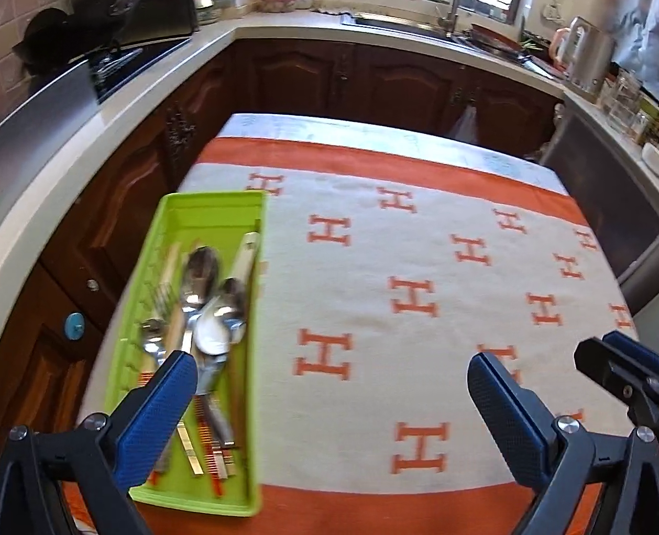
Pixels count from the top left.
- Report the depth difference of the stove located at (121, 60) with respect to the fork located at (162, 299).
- ~0.205 m
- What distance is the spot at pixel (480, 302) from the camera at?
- ~0.326 m
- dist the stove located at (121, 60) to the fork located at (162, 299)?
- ~0.602 m
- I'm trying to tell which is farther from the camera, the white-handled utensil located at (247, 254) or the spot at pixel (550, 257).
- the spot at pixel (550, 257)
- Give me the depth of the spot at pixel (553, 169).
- ~0.886 m
